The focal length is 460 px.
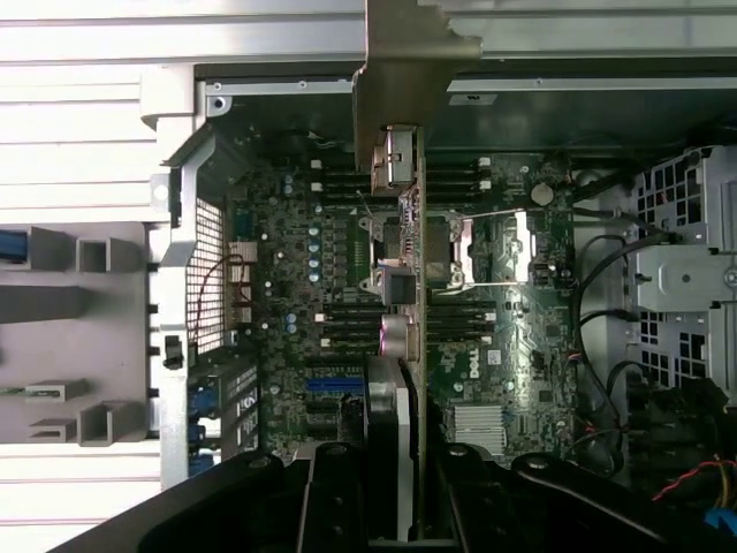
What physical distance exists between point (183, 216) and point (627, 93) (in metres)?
0.279

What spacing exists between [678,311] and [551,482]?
302mm

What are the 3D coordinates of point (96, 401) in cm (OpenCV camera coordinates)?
(-25.6, 11.3, 42.4)

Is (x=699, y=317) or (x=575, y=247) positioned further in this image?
(x=575, y=247)

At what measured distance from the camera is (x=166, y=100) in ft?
0.864

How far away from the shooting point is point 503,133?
1.207 ft

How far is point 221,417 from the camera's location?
310mm

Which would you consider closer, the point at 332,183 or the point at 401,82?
the point at 401,82

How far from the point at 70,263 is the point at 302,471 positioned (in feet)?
1.389

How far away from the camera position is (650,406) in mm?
335

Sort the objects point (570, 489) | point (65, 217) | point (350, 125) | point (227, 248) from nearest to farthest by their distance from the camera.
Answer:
1. point (570, 489)
2. point (350, 125)
3. point (227, 248)
4. point (65, 217)

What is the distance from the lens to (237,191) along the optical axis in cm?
38.9

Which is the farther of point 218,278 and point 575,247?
point 575,247

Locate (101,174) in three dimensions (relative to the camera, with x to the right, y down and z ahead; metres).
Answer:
(-0.257, -0.104, 0.435)

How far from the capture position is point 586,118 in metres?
0.322

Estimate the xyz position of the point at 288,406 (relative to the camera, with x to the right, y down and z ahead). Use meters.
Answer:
(-0.071, 0.112, 0.408)

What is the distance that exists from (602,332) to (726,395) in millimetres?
111

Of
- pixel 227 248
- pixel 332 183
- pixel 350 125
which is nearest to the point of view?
pixel 350 125

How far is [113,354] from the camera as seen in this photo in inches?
16.77

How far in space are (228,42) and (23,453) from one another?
442 millimetres

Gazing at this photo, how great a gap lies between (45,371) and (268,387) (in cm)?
21.7

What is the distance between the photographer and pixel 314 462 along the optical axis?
0.102 meters

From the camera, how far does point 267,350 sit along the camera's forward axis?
41.0 cm
